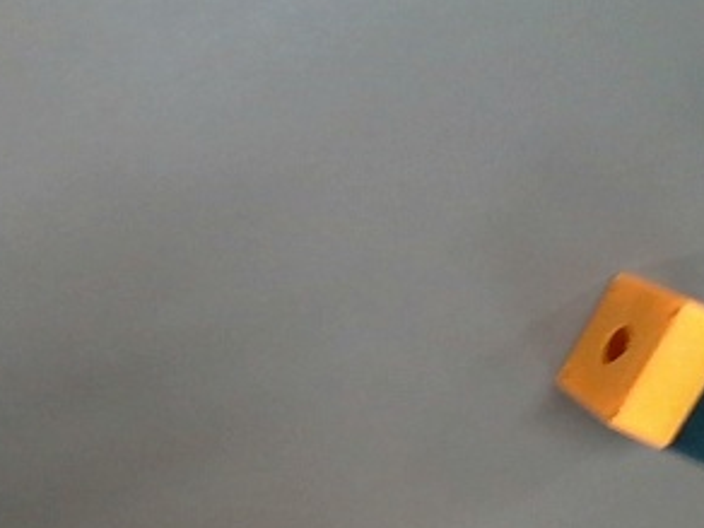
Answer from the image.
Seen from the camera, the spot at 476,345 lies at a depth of 55 cm.
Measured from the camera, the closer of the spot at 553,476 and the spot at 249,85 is the spot at 249,85.
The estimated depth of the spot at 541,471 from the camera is 57 cm.
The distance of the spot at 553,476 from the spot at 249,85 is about 29 cm.
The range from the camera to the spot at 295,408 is 53 cm.
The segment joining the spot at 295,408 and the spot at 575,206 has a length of 19 cm.
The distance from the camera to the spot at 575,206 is 54 cm.
